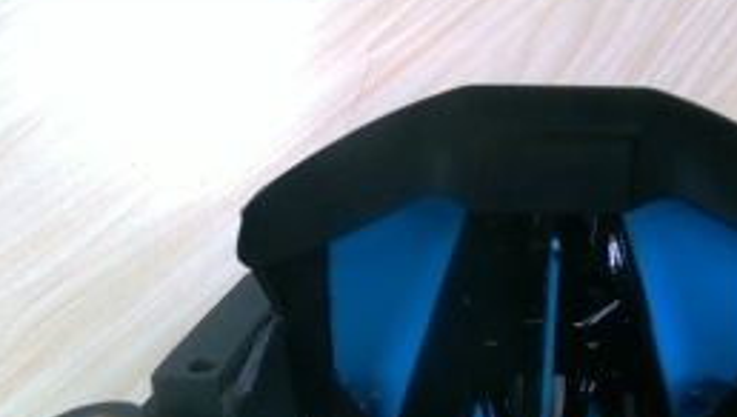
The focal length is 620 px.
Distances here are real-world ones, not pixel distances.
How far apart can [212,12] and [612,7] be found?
0.201 m

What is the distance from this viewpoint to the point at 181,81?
1.005 feet

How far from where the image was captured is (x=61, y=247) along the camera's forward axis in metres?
0.260

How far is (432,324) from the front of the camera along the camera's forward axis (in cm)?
7.5

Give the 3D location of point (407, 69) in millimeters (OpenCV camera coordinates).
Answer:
(19, -64, 296)

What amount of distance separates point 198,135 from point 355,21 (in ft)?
0.315

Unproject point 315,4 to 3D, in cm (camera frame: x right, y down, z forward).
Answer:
(-2.5, -10.2, 32.7)

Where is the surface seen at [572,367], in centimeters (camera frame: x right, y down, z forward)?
(2.6, 2.0, 7.4)

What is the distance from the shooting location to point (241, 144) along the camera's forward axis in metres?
0.280

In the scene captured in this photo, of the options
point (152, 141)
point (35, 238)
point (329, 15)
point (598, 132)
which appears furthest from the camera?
point (329, 15)

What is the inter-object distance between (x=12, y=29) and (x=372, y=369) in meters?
0.329

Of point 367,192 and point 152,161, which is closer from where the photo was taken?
point 367,192

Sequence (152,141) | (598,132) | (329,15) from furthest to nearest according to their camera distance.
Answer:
(329,15) > (152,141) > (598,132)

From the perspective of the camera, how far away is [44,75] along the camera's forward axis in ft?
1.041

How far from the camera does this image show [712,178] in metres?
0.061

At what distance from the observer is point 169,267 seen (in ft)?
0.817

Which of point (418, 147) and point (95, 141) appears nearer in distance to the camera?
point (418, 147)

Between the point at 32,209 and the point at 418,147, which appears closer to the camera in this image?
the point at 418,147

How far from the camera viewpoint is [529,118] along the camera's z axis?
63mm

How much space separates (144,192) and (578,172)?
0.773 ft

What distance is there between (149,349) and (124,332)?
0.042 ft

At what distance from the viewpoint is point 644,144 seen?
0.202 ft

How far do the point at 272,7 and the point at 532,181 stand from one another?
289mm
